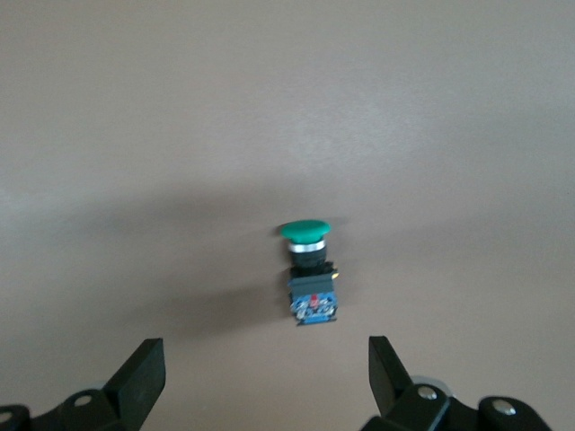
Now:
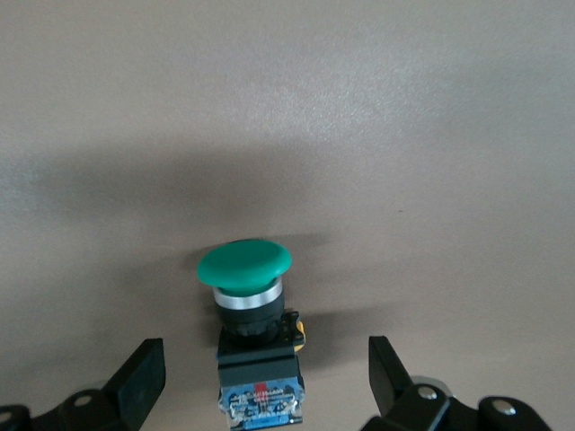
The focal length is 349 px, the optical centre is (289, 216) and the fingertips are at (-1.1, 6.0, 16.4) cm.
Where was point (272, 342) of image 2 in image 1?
[320, 273]
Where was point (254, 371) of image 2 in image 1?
[311, 288]
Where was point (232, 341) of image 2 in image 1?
[299, 270]
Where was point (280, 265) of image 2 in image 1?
[324, 229]
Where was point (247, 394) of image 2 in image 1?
[306, 302]
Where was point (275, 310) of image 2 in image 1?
[322, 254]
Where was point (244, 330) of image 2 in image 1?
[305, 264]
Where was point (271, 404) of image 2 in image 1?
[319, 308]
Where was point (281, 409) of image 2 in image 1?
[325, 311]
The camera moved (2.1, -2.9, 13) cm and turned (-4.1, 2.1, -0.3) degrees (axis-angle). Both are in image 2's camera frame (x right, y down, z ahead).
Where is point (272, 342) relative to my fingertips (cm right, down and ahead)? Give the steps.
Match in image 1: (320, 273)
Lens distortion: small
Without the rotation = (320, 273) rotated by (4.1, -2.1, 0.3) degrees = (307, 248)
Shift in y = 248 - 342 = -94 px
Pixels from centre = 248 - 216 = 32 px
Depth = (focal length * move down - pixels from centre * move ahead) / shift = (349 * (-2.9) - 32 * 13) / (-94) = (-1012.1 - 416) / (-94) = -1428.1 / (-94) = 15.2 cm
Right of the camera = (x - centre x) * depth / focal length = (272 - 289) * 15.2 / 349 = -0.7 cm
Down from the camera = (y - centre y) * depth / focal length = (342 - 216) * 15.2 / 349 = 5.5 cm
From the fingertips = (right, down, depth) - fingertips = (-0.7, 5.5, 15.2) - (-1.1, 6.0, 16.4) = (0.4, -0.5, -1.2) cm
Between the fingers? yes
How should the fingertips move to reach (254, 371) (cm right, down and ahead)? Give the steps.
Match in image 1: (311, 288)
Lens distortion: small
Without the rotation = (311, 288) rotated by (4.1, -2.1, 0.3) degrees = (298, 262)
Shift in y = 262 - 371 = -109 px
Pixels from centre = 262 - 216 = 46 px
Depth = (focal length * move down - pixels from centre * move ahead) / shift = (349 * (-2.9) - 46 * 13) / (-109) = (-1012.1 - 598) / (-109) = -1610.1 / (-109) = 14.8 cm
Right of the camera = (x - centre x) * depth / focal length = (254 - 289) * 14.8 / 349 = -1.5 cm
Down from the camera = (y - centre y) * depth / focal length = (371 - 216) * 14.8 / 349 = 6.6 cm
From the fingertips = (right, down, depth) - fingertips = (-1.5, 6.6, 14.8) - (-1.1, 6.0, 16.4) = (-0.4, 0.6, -1.6) cm
Between the fingers? yes
